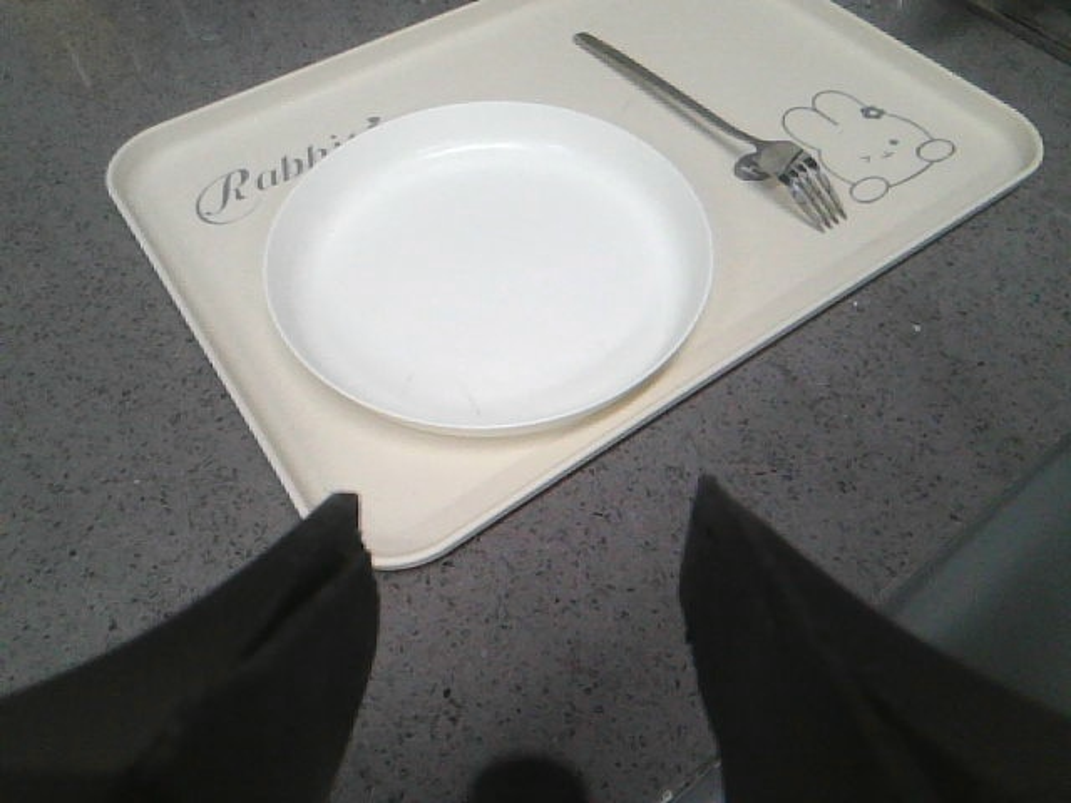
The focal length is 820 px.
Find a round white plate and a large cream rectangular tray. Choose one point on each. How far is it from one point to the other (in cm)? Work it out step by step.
Round white plate: pixel (486, 268), depth ≈ 35.3 cm
Large cream rectangular tray: pixel (198, 184), depth ≈ 38.9 cm
Difference across the image ≈ 14.4 cm
Depth difference = 38.9 - 35.3 = 3.6 cm
Straight-line distance = √(difference across the image² + depth difference²) = √(14.4² + 3.6²) = 14.8 cm
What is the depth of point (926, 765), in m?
0.064
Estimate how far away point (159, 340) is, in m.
0.338
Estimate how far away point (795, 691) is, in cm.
8.3
